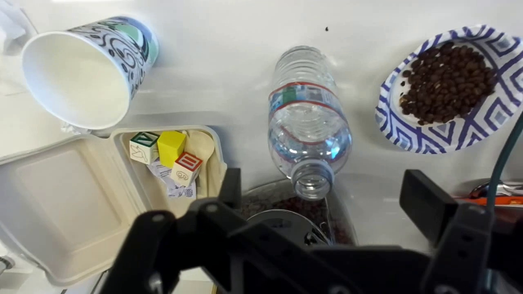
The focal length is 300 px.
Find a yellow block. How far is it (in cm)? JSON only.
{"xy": [171, 140], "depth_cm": 38.2}
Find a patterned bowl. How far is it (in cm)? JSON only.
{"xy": [436, 138], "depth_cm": 35.8}
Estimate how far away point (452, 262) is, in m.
0.080
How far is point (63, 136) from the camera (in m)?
0.364
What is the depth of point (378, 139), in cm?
39.5
